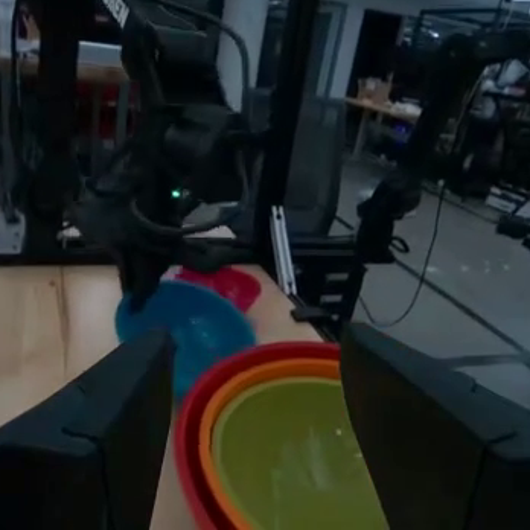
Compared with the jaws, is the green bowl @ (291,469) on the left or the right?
Right.
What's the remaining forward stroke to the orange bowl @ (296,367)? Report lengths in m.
0.276 m.
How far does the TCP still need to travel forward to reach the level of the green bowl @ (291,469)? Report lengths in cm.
20.7 cm.
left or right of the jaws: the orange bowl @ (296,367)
Right.
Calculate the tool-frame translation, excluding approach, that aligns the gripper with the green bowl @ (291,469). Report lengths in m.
0.043 m right, 0.227 m down.
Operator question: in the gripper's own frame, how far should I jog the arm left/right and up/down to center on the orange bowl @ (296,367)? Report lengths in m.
0.053 m right, 0.179 m down.
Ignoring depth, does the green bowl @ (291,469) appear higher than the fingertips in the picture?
No.
